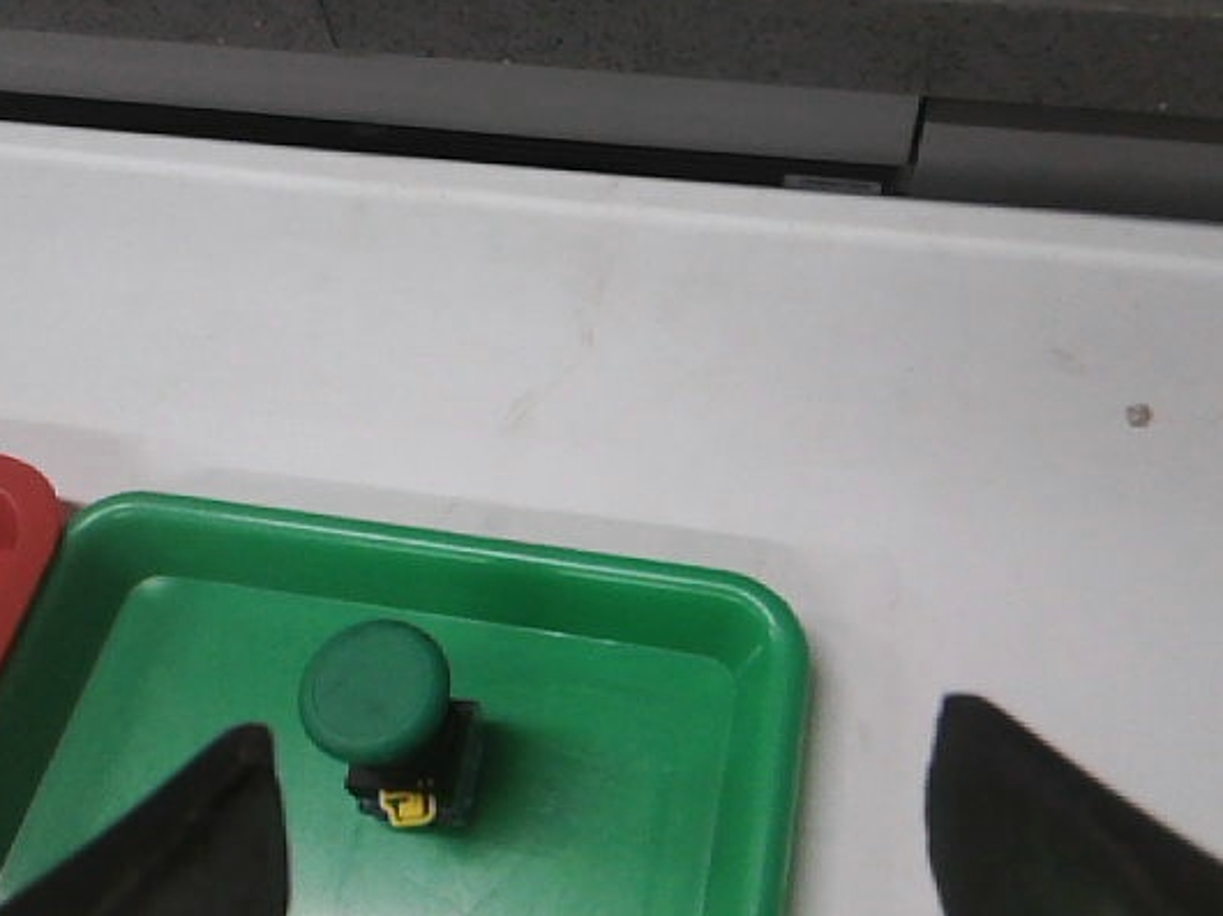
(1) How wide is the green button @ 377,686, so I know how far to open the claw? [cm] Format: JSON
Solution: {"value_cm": 3.7}
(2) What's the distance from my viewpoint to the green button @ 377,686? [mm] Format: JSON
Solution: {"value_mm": 285}
